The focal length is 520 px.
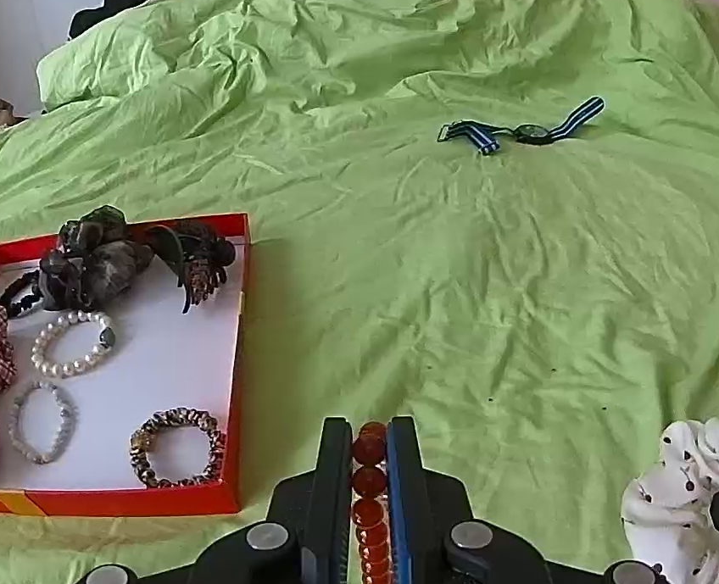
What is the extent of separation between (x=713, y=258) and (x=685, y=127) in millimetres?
251

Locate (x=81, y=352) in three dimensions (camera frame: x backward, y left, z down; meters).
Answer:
(-0.332, 0.198, 0.042)

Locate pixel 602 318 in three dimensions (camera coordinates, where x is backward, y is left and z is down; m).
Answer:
(-0.343, -0.173, 0.018)

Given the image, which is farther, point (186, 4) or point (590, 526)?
point (186, 4)

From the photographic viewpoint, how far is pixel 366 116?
2.030 ft

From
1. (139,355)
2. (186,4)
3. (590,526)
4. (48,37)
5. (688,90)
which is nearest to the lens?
(590,526)

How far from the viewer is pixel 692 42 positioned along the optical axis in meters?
0.556

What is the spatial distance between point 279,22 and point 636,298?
57.4 cm

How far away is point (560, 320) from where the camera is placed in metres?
0.349

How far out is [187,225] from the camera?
15.86 inches

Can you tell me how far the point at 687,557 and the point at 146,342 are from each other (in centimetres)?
33.6

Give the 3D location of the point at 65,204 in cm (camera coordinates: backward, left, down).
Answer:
(-50.4, 32.4, -9.7)

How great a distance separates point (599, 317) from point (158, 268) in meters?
0.347

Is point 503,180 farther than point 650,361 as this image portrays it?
Yes

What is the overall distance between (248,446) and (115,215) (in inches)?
9.45

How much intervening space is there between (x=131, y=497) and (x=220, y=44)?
0.632 metres

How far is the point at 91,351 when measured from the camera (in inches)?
12.70

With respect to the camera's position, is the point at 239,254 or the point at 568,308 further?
the point at 239,254

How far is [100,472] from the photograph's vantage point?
0.258 metres

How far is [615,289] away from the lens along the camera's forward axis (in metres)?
0.367

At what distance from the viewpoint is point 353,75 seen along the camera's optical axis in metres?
0.654

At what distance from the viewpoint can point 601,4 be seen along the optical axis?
62.5 cm

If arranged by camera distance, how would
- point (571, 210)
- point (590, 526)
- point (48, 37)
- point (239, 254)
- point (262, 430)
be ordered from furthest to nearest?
point (48, 37) > point (571, 210) > point (239, 254) > point (262, 430) > point (590, 526)
